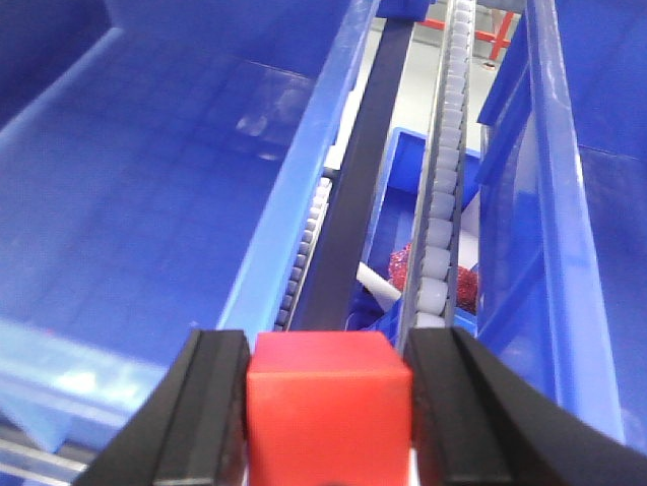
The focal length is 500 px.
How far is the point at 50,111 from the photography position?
1.634 ft

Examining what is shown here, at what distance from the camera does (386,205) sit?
48.31 inches

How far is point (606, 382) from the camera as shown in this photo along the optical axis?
19.8cm

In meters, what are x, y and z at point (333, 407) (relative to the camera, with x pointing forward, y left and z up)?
(0.097, -0.002, -0.031)

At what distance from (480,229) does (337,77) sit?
0.775 ft

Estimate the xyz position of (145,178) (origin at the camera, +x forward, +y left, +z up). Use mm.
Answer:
(460, 162, 59)

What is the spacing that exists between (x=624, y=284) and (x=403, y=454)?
447 mm

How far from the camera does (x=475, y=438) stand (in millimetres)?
78

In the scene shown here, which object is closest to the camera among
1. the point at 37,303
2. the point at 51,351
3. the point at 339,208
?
the point at 51,351

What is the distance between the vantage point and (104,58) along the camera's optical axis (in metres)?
0.56

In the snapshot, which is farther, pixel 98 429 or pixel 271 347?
pixel 98 429

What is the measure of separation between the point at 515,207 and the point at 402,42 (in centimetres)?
35.3

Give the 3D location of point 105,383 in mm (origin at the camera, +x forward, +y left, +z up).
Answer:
(173, 74, -48)

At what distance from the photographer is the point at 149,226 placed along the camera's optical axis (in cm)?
42.6

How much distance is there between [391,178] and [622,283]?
2.689ft

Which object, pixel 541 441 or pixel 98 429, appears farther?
pixel 98 429

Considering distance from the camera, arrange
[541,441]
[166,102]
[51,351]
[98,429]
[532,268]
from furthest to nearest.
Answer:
[166,102] > [532,268] > [98,429] > [51,351] > [541,441]

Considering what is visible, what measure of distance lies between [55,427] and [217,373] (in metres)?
0.22

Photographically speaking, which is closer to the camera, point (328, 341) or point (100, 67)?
point (328, 341)

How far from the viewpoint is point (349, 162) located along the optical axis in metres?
0.48

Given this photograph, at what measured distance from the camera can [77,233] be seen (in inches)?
16.27

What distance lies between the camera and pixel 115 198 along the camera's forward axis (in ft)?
1.44
